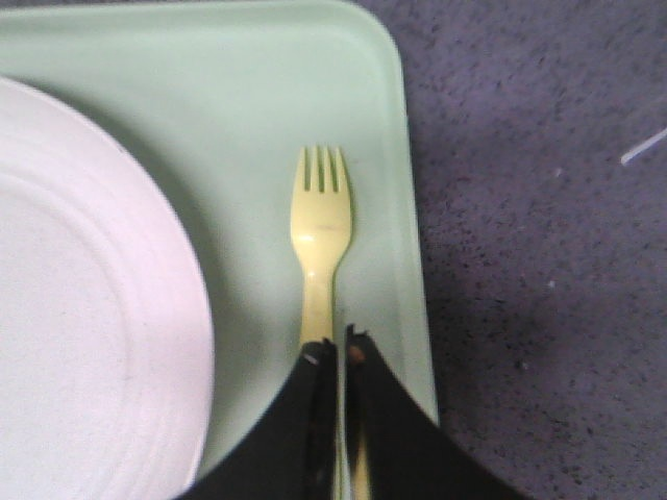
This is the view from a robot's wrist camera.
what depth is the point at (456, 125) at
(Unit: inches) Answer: 9.4 inches
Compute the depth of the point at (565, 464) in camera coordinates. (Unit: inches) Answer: 8.4 inches
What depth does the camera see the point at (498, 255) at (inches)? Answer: 9.0 inches
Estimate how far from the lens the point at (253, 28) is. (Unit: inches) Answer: 9.2 inches
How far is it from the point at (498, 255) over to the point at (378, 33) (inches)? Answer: 4.4 inches
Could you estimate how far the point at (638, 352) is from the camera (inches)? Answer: 8.8 inches
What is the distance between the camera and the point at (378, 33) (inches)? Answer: 9.0 inches
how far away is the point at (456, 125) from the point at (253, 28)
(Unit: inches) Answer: 4.1 inches
